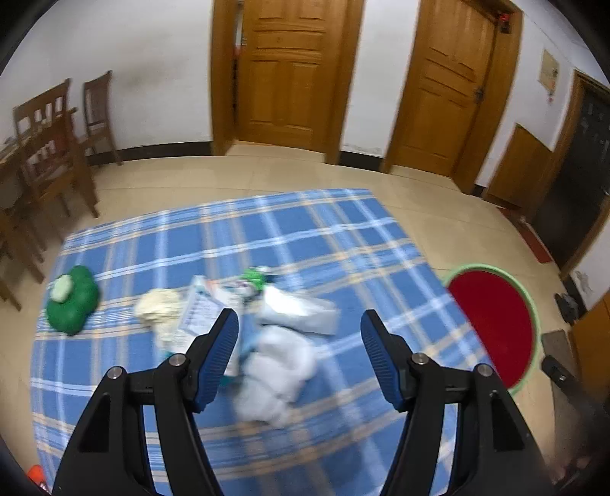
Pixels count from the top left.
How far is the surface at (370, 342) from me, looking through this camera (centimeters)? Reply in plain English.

9.8 centimetres or so.

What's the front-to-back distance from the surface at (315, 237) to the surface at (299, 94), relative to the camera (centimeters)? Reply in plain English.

The gap is 122.7 centimetres.

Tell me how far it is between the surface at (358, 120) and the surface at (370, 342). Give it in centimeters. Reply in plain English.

Roughly 171.0 centimetres.

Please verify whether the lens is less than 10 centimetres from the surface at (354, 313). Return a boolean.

false

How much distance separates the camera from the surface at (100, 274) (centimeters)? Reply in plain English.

About 22.6 centimetres from the camera.

